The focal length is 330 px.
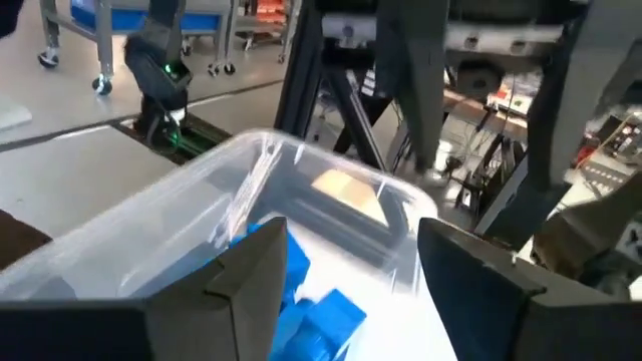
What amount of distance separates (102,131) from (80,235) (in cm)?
236.6

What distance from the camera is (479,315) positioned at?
72mm

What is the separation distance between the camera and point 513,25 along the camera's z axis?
140 millimetres

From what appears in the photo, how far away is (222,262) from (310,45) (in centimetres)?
32.3

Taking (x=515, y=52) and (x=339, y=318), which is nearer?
(x=515, y=52)

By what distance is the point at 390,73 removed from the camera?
0.152 metres

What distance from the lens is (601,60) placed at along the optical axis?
11.3 cm

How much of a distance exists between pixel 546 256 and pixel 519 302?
352 millimetres

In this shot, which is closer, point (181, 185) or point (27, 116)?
point (181, 185)

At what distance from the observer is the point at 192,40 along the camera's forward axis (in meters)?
3.618

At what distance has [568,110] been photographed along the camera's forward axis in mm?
110

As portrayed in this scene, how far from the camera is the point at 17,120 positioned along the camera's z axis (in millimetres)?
1939

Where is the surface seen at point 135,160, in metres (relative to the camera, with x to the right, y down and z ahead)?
(-1.106, -0.118, 1.948)

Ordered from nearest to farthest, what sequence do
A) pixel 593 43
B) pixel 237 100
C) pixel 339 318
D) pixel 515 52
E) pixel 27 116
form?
pixel 593 43 < pixel 515 52 < pixel 339 318 < pixel 27 116 < pixel 237 100

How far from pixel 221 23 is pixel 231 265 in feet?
12.636

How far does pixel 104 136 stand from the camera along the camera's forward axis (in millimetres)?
2069

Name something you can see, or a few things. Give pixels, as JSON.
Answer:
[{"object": "clear bin", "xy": [302, 154]}]

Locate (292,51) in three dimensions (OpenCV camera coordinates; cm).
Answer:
(-3.1, -14.6, 36.7)
